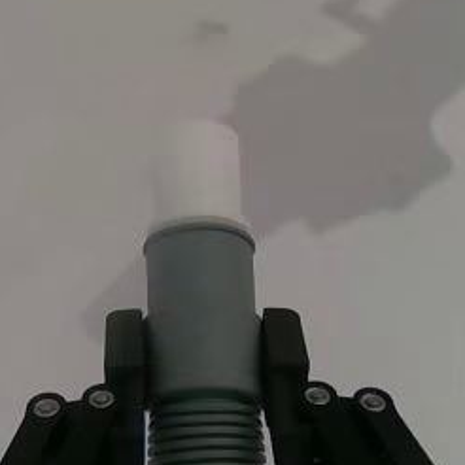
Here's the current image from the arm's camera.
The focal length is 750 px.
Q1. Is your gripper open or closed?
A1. Closed around an object

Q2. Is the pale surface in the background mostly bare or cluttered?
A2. The pale surface is mostly bare, with shadows falling across it.

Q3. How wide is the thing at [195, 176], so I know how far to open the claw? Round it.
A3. 2 cm.

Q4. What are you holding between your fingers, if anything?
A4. You are holding a grey cylindrical object with a white tip and a ribbed lower part.

